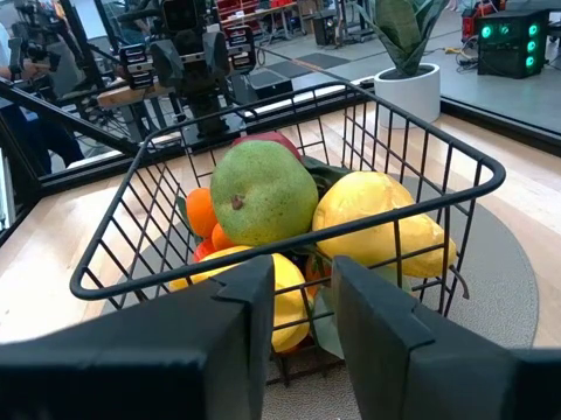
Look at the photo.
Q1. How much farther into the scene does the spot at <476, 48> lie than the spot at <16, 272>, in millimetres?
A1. 3303 mm.

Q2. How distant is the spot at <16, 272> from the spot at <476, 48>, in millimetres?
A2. 4336 mm.

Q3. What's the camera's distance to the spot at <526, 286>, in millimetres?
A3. 294 mm.

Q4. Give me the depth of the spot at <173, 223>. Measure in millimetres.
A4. 494 mm.

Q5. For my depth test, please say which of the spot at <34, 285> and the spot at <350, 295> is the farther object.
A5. The spot at <34, 285>.

